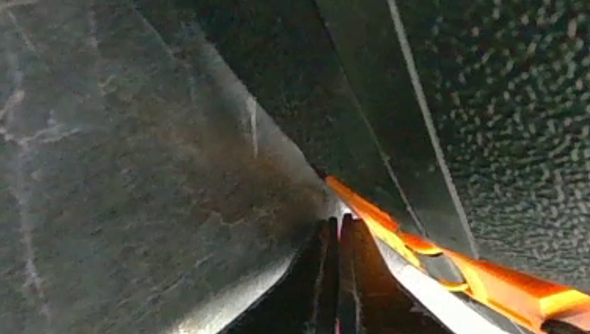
Seen from the camera, which is farther off, pixel (573, 203) or pixel (148, 261)?
=> pixel (148, 261)
How far does the camera sit from pixel (185, 99) in centimeters? A rough figure will do. Just the number.
=> 10
From the camera, how far is pixel (317, 93) in centimeters? A rough figure will do. Just the number.
=> 8
What's the depth of pixel (244, 76) in this frame in centimeters? A rough figure will do. Just the number.
=> 9
